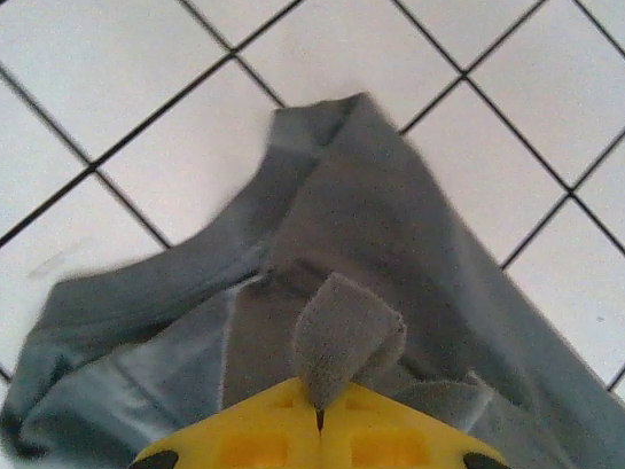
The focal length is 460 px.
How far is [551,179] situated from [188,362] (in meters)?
0.24

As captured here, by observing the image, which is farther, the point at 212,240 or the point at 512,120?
the point at 512,120

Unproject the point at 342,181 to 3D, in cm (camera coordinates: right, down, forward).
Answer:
(1.7, -3.0, 25.6)

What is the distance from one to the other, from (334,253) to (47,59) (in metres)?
0.19

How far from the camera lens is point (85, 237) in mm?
233

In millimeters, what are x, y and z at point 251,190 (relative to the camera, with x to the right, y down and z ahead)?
(-33, -24, 249)

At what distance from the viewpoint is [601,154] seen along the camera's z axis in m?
0.29

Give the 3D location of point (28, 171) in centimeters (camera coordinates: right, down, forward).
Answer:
(-14.7, -3.3, 23.2)

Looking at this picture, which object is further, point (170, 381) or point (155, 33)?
point (155, 33)

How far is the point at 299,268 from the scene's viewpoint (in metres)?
0.24

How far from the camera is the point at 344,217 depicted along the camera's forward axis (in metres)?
0.25

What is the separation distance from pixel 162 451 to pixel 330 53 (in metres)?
0.25

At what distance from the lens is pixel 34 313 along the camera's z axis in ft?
0.74

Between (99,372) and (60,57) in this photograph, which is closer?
(99,372)

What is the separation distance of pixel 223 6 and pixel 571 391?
30.5 centimetres

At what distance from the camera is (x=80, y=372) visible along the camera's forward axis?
207mm

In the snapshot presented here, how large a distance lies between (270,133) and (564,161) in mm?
186

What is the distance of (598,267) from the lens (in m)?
0.28

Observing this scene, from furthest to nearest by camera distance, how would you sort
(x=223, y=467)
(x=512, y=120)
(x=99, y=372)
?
(x=512, y=120) → (x=99, y=372) → (x=223, y=467)

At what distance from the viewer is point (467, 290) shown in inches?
10.29

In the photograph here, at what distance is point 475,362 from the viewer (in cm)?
25.8

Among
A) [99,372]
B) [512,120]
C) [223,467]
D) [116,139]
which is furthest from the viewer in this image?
[512,120]

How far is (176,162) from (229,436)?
0.20 meters
